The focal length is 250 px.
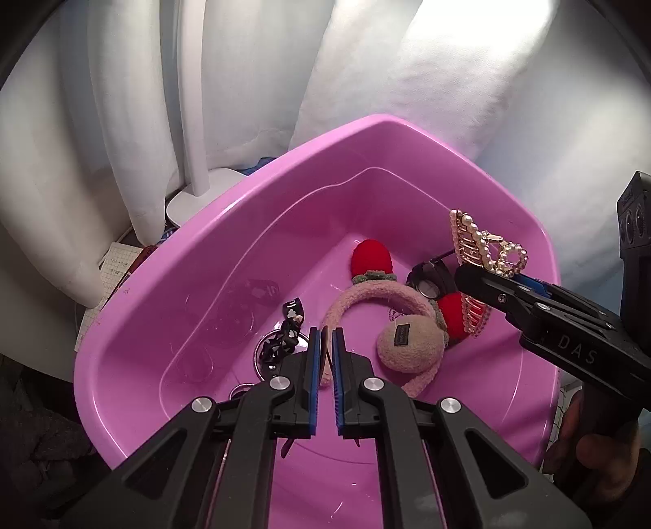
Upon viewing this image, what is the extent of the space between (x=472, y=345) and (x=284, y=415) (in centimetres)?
25.6

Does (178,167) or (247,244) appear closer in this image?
(247,244)

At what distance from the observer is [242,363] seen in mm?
250

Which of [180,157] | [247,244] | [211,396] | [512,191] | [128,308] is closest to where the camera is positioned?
[128,308]

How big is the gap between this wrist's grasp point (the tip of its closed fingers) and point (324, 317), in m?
0.16

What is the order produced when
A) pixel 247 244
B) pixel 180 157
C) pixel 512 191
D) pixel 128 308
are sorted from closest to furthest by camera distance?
pixel 128 308, pixel 247 244, pixel 512 191, pixel 180 157

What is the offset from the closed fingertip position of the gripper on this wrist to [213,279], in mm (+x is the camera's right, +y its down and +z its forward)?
(-67, -30, 9)

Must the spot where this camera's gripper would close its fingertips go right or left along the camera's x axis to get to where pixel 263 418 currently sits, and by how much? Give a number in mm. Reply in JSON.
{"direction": "left", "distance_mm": 17}

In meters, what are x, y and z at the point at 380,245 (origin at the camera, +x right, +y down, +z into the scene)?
(0.075, -0.036, 0.335)

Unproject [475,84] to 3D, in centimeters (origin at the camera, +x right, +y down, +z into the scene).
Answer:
(14.2, -17.9, 15.4)

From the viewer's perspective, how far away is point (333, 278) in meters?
0.33

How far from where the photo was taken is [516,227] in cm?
22.4

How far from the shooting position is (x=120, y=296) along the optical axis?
0.09 meters

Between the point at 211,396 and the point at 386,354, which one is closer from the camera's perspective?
the point at 211,396

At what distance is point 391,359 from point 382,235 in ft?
0.57

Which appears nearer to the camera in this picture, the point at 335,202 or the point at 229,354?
the point at 229,354

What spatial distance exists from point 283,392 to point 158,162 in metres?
0.29

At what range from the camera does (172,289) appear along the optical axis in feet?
0.35

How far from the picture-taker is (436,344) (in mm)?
245

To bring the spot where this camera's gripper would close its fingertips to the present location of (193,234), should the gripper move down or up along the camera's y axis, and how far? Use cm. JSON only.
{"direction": "up", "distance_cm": 5.3}

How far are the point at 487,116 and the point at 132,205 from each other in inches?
15.94

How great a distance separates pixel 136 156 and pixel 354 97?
281 mm

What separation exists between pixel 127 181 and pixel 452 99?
35.2cm

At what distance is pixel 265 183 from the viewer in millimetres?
136

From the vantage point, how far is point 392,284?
29.7 cm

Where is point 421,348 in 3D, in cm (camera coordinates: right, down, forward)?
(10.0, 8.0, 24.0)

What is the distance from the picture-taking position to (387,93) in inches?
8.53
